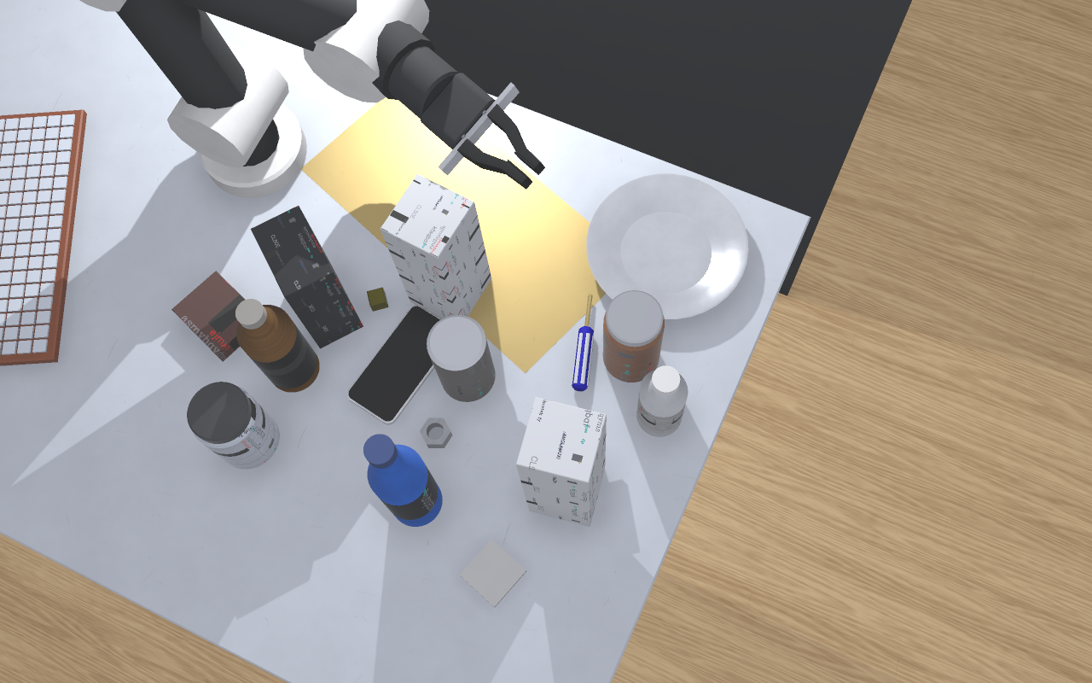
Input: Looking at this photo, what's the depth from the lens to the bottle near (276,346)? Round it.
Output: About 4 ft.
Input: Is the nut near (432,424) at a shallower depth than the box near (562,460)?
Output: Nope.
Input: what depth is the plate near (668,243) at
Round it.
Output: About 4 ft.
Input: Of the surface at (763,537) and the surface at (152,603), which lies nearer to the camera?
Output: The surface at (152,603).
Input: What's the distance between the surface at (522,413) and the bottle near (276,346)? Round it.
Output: About 1 ft.
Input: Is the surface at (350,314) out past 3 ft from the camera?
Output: Yep.
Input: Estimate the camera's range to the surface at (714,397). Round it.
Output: About 4 ft.
